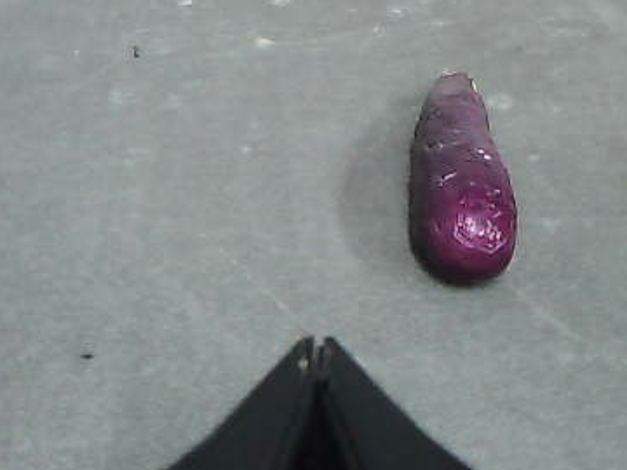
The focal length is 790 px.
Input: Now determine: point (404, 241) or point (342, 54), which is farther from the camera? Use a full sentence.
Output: Of point (404, 241) and point (342, 54), the more distant from the viewpoint is point (342, 54).
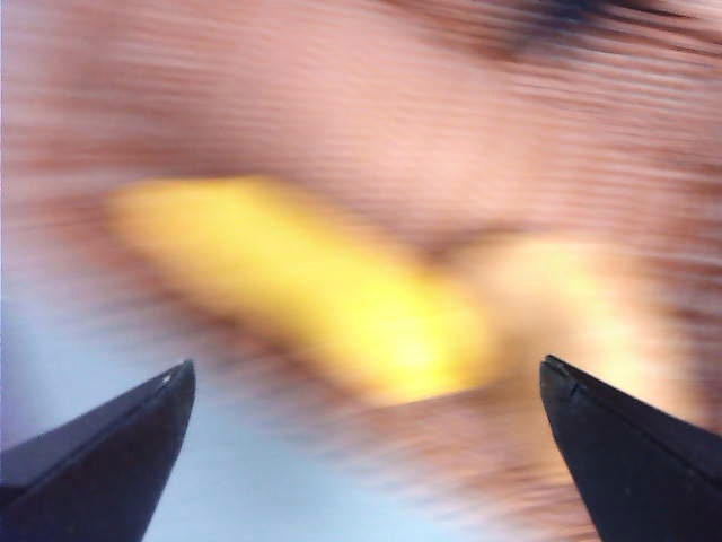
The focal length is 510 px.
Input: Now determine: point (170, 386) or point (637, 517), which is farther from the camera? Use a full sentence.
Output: Of point (170, 386) and point (637, 517), the more distant from the viewpoint is point (170, 386).
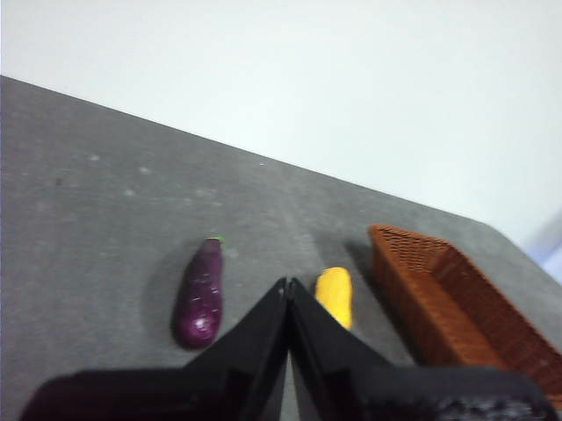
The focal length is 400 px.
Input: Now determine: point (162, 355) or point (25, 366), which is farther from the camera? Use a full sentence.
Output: Of point (162, 355) and point (25, 366), the more distant from the viewpoint is point (162, 355).
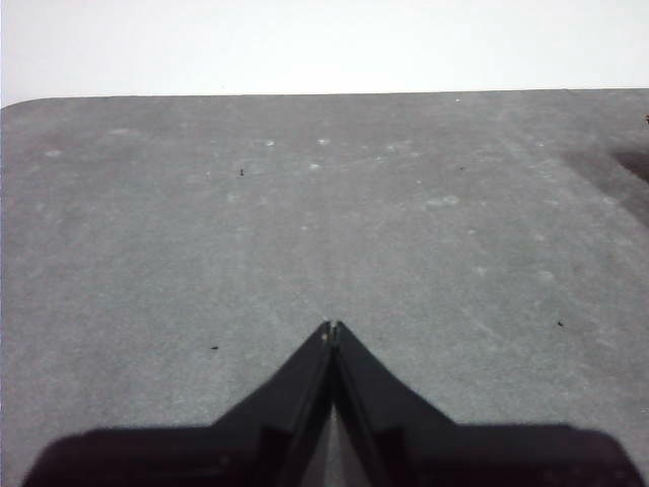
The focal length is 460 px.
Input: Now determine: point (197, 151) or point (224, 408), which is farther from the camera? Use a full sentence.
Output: Of point (197, 151) and point (224, 408), the more distant from the viewpoint is point (197, 151).
